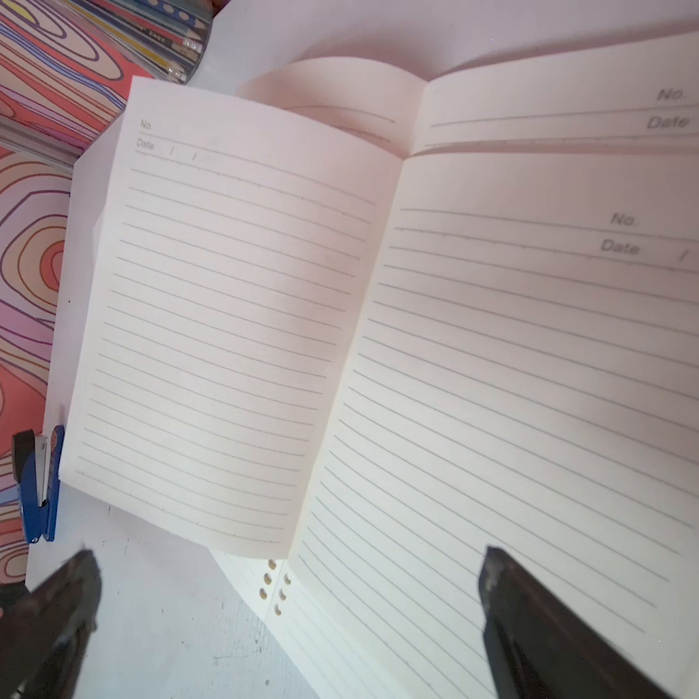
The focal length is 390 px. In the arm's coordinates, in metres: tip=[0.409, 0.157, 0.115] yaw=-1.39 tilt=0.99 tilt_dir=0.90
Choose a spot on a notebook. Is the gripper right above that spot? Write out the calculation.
Notebook: at (417, 360)
Where the gripper would land: (459, 520)
Error right in the picture ≈ -0.013 m
Error up in the picture ≈ 0.063 m
Picture right, in the arm's axes = (cos(yaw), sin(yaw)) = (cos(-1.39), sin(-1.39)) = (0.180, -0.984)
Picture up, in the arm's axes = (-sin(yaw), cos(yaw)) = (0.984, 0.180)
Move = error right × picture right + error up × picture up = -0.013 × (0.180, -0.984) + 0.063 × (0.984, 0.180) = (0.060, 0.024) m
Goal = tip + move = (0.409, 0.157) + (0.060, 0.024) = (0.469, 0.181) m
Distance to move = √(0.060² + 0.024²) = 0.065 m
Lined up (within 0.02 m)? 0.065 ≥ 0.02, so no
